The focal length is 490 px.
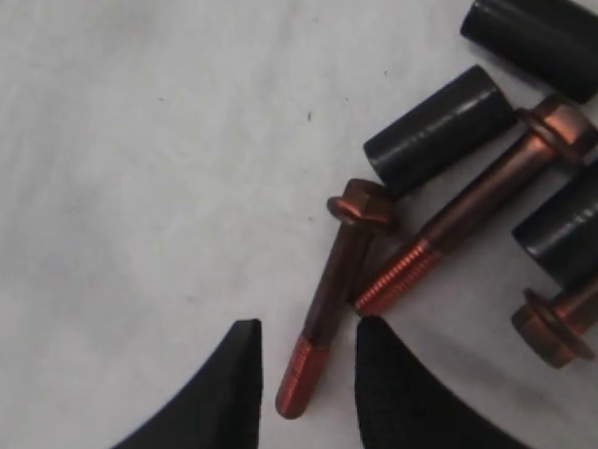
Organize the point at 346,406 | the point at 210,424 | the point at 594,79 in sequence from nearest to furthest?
the point at 210,424 < the point at 594,79 < the point at 346,406

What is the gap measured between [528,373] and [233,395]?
0.08 m

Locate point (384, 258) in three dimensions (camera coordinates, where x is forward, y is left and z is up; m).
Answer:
(0.137, -0.023, -0.009)

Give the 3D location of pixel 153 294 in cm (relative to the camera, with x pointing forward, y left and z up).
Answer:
(16.2, 4.7, -2.2)

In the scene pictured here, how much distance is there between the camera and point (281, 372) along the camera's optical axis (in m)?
0.15

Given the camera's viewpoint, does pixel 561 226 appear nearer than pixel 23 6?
Yes

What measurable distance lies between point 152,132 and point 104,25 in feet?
0.12

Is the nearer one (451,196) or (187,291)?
(451,196)

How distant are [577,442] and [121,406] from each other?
13.8cm

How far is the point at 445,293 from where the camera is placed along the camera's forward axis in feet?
0.44

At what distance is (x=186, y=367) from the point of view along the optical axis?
16.2 cm

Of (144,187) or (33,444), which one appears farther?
(33,444)

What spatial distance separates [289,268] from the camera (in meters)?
0.15

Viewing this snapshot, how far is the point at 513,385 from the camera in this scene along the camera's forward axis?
0.13 m

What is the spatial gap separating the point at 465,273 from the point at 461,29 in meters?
0.06

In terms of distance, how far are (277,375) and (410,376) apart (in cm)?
7.1

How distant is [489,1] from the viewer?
0.11m

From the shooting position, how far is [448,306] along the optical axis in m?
0.13

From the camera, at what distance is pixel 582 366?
0.415 feet

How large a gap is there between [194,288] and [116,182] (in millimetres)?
42

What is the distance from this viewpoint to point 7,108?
17.0 cm

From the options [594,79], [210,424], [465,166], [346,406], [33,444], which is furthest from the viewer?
[33,444]

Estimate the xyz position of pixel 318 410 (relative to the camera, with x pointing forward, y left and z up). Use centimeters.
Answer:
(15.0, -0.6, -5.5)
